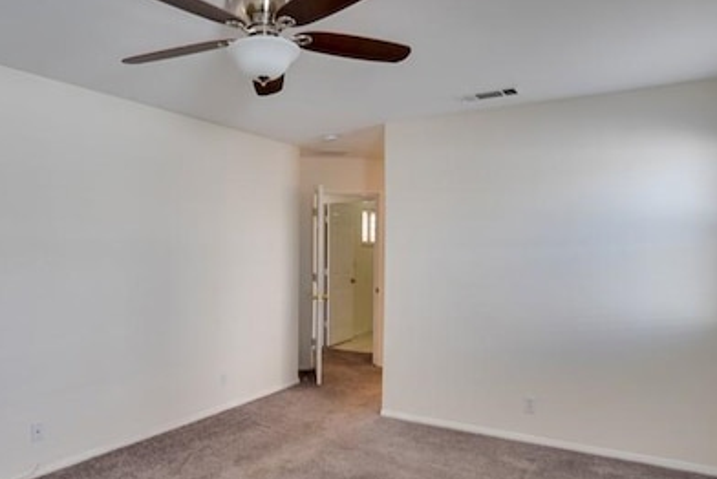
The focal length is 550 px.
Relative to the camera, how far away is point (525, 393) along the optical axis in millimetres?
4367

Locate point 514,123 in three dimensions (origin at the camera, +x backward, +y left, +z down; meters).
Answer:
(-4.44, -1.15, -0.87)

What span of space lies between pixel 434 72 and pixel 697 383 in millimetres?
2638

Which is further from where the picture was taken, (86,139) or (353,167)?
(353,167)

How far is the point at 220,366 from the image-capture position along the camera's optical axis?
15.4 ft

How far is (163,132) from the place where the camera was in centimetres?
416

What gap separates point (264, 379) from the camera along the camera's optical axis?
17.3 ft

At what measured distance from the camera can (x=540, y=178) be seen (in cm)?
437

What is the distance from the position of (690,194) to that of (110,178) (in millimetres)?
3880

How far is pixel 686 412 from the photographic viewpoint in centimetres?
389

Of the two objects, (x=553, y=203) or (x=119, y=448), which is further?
(x=553, y=203)

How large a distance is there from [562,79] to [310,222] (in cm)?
336

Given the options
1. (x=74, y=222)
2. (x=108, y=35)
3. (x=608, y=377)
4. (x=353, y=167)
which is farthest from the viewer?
(x=353, y=167)

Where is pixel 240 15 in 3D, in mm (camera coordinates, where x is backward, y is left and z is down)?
(-2337, 512, -947)

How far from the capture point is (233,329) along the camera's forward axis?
4.87 metres

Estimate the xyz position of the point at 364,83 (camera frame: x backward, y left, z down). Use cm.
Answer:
(-364, -2, -100)

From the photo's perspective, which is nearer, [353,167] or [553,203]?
[553,203]

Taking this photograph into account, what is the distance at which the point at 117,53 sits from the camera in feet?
9.61

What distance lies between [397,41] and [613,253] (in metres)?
2.27

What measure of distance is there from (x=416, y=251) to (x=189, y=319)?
6.55ft

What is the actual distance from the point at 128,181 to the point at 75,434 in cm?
180

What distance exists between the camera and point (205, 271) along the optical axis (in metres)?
4.56

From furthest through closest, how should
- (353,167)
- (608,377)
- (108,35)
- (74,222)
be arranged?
(353,167)
(608,377)
(74,222)
(108,35)
